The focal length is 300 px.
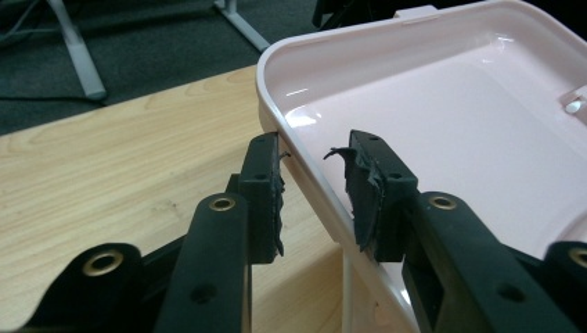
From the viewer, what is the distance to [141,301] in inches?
2.37

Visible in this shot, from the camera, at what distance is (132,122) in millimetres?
270

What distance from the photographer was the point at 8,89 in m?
1.112

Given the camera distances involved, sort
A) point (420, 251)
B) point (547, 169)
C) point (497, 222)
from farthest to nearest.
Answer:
point (547, 169) > point (497, 222) > point (420, 251)

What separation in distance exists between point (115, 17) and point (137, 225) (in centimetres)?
167.4

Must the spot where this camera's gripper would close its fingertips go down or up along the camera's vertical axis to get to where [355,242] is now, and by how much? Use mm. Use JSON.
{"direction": "down", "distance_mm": 28}

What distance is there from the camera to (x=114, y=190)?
0.228 metres

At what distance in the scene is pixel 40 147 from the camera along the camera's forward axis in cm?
24.1

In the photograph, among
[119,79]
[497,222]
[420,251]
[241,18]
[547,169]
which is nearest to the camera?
[420,251]

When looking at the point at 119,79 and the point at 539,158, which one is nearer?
the point at 539,158

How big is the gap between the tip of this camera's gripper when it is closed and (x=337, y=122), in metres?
0.059

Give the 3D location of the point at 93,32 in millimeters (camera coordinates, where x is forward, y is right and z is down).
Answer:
(1383, -930, -622)

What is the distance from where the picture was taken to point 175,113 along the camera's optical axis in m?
0.286

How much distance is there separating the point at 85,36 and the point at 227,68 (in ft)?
2.178

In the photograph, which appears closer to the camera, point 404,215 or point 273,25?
point 404,215

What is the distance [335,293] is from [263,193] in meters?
0.154

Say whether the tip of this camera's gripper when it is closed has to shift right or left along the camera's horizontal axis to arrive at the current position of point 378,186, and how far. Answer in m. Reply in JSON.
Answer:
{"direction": "right", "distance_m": 0.018}

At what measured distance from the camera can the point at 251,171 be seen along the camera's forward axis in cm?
8.4

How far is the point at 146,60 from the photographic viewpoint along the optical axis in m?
1.321

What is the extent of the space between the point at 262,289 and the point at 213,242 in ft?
0.507

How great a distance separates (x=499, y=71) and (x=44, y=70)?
1546mm

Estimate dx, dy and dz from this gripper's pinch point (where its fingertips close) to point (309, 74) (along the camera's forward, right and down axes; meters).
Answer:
(0.049, 0.003, -0.044)

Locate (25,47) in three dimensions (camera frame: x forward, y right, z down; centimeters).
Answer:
(125.3, -112.4, -49.8)

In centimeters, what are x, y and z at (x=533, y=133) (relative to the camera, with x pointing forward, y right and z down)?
(17.4, 14.0, -1.9)

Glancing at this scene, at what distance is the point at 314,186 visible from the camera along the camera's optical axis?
0.104 metres

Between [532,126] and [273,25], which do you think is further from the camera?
[273,25]

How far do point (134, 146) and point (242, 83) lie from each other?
129 mm
